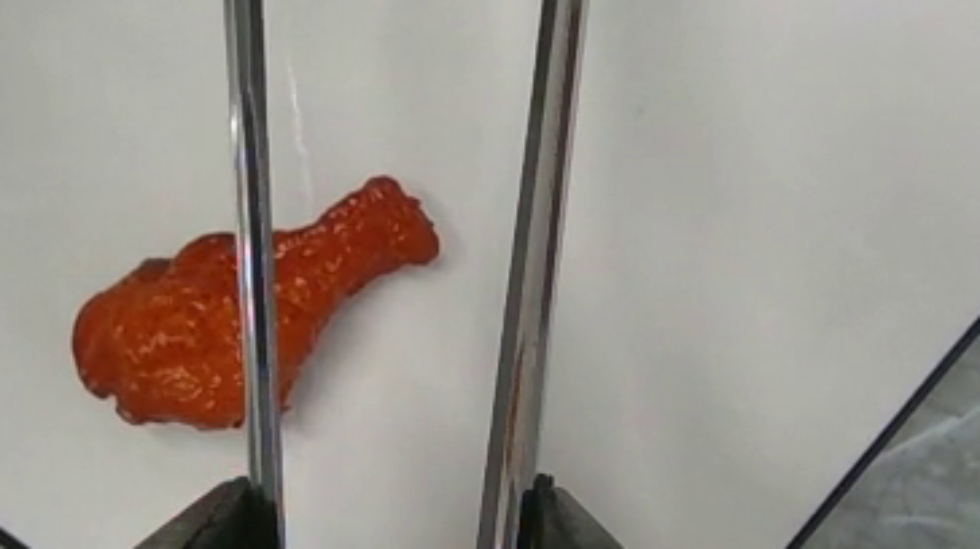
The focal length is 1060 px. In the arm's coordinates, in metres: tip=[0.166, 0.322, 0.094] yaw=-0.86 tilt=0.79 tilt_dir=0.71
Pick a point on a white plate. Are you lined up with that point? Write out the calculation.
White plate: pixel (846, 127)
Where the gripper would land if lowered straight down: (405, 436)
Error right in the image ~ 0.090 m
Error up in the image ~ 0.064 m
Image right, in the arm's axes = (cos(yaw), sin(yaw)) = (cos(-0.86), sin(-0.86)) = (0.652, -0.758)
Image up, in the arm's axes = (-sin(yaw), cos(yaw)) = (0.758, 0.652)
Move = error right * image right + error up * image up = 0.090 * (0.652, -0.758) + 0.064 * (0.758, 0.652) = (0.107, -0.026) m
New position = tip + move = (0.166, 0.322) + (0.107, -0.026) = (0.273, 0.296) m
Length of the move = sqrt(0.107**2 + (-0.026)**2) = 0.110 m
Lined up (within 0.02 m)? 0.110 >= 0.02, so no
